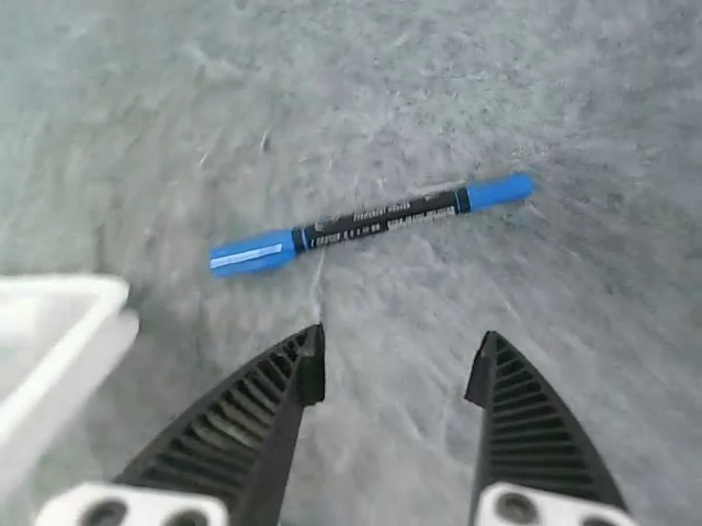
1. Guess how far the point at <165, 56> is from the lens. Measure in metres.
0.257m
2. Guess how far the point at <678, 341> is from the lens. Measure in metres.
0.196m
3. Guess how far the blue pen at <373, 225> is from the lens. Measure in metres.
0.222m
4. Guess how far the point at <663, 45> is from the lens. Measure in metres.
0.215m
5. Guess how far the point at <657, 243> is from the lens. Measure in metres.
0.202m
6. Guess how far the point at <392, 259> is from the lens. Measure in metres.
0.220m
